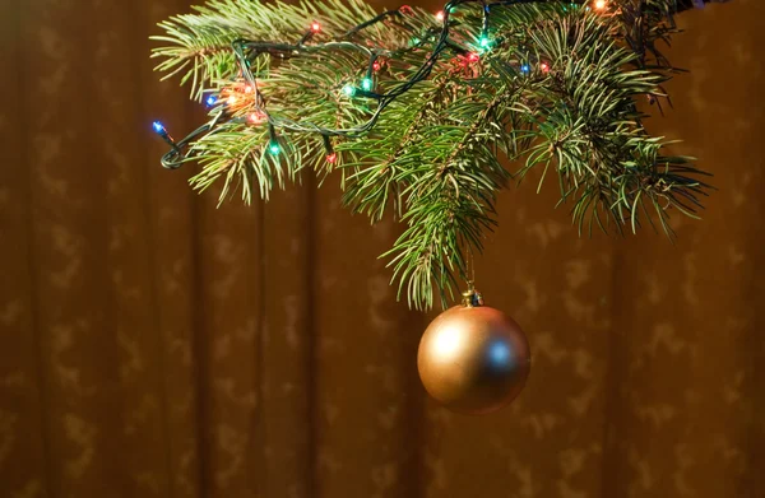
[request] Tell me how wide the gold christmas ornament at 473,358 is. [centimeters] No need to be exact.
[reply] 6 cm.
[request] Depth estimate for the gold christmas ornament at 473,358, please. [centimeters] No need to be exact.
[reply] 57 cm.
